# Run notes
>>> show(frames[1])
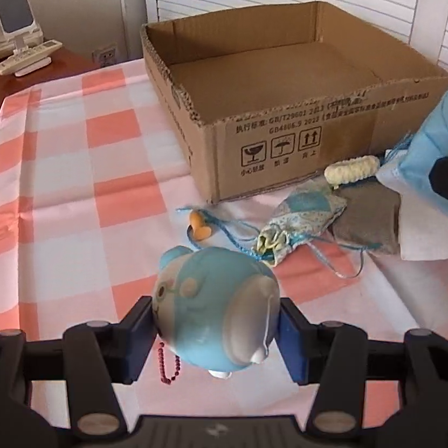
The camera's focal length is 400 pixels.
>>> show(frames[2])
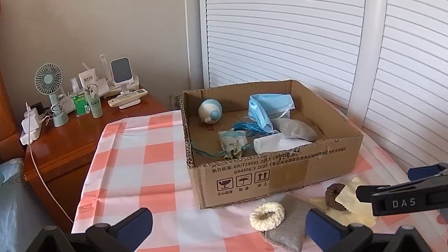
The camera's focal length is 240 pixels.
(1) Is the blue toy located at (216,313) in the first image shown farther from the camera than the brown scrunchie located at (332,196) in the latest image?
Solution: No
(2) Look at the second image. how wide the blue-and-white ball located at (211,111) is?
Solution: 4.7 centimetres
